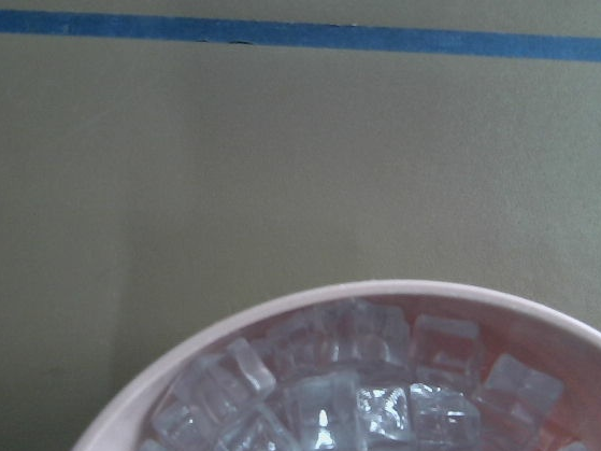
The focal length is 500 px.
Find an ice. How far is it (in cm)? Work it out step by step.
Location: (448, 350)
Edges: (412, 349), (481, 359)
Apparent size = sqrt((481 - 412)^2 + (359 - 349)^2) = 70 px
Physical size ≈ 2.5 cm
Depth = focal length * physical size / apparent size = 500 * 2.5 / 70 = 17.9 cm
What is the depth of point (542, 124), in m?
0.219
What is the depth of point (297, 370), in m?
0.168
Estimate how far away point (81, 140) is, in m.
0.222
